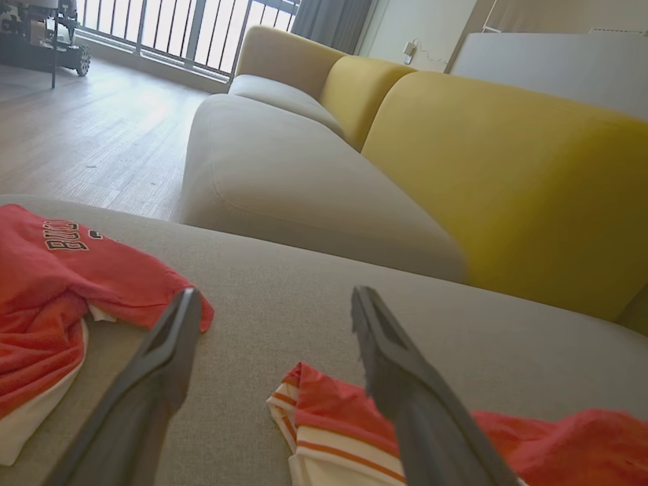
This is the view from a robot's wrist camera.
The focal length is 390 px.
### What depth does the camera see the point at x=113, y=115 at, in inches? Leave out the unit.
74.1

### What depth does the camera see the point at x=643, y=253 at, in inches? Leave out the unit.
30.5

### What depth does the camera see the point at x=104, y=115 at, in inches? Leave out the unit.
73.2

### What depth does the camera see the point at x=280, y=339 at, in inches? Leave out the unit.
12.0

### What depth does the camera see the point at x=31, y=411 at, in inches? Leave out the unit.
6.9

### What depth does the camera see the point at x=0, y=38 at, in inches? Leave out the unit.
76.5

